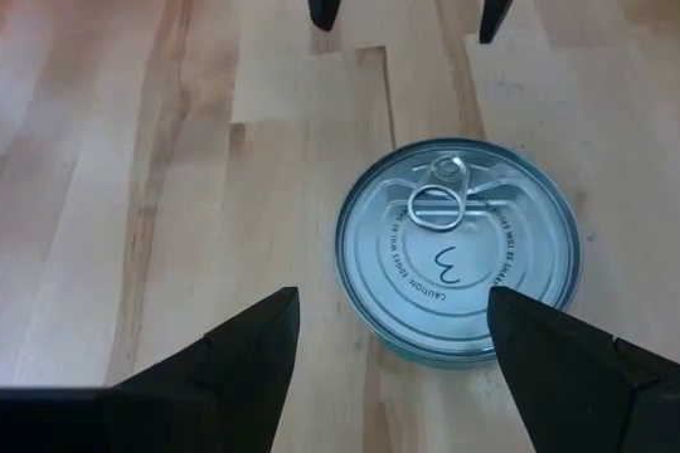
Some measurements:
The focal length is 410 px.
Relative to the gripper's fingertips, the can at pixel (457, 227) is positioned 27 millimetres right, 5 millimetres up and 47 millimetres forward.
